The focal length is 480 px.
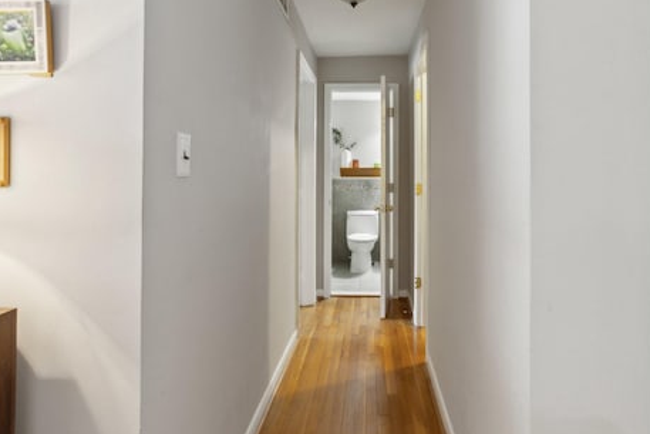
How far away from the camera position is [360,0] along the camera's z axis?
2933mm

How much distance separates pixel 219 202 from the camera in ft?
5.93

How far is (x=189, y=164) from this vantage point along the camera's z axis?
4.93 feet

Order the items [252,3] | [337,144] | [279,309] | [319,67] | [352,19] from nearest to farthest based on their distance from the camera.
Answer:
[252,3] < [279,309] < [352,19] < [319,67] < [337,144]

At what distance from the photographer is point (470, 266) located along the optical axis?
1845mm

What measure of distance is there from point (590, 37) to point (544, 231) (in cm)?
47

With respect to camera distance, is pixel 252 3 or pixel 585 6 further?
pixel 252 3

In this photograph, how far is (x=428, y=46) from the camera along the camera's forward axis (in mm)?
2955

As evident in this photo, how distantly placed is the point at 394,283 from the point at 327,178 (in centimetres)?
123

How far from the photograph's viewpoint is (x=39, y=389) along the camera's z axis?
1.31m

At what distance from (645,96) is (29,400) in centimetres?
169

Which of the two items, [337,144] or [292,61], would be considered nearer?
[292,61]

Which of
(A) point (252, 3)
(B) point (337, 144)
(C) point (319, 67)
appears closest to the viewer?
(A) point (252, 3)

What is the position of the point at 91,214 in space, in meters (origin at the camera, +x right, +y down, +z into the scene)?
(-0.58, -0.01, 1.26)

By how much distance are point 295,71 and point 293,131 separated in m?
0.43

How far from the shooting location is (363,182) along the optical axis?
6.68m

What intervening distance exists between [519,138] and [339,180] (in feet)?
18.2

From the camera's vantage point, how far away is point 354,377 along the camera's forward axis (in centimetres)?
305

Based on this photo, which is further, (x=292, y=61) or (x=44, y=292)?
(x=292, y=61)

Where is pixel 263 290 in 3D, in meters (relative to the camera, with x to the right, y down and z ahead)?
(-0.31, 0.38, 2.59)

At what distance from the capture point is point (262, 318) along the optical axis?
2.58 meters

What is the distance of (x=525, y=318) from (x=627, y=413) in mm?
317

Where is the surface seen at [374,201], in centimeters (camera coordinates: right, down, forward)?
(71, -23, 672)
